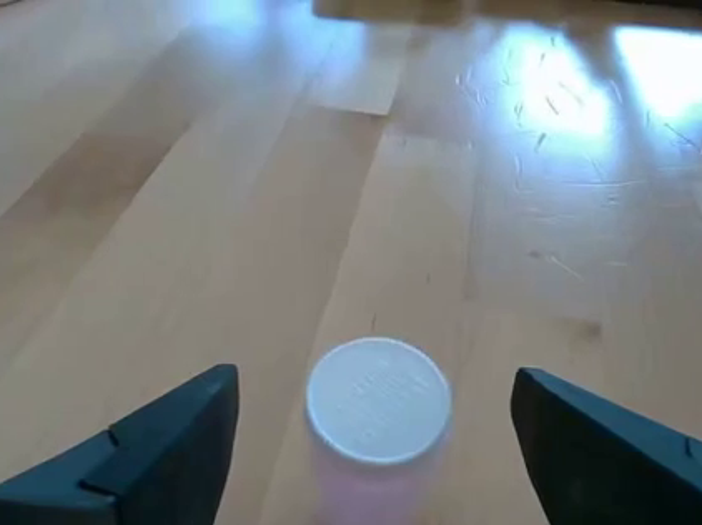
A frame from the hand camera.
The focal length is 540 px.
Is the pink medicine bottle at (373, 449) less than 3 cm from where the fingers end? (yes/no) Yes.
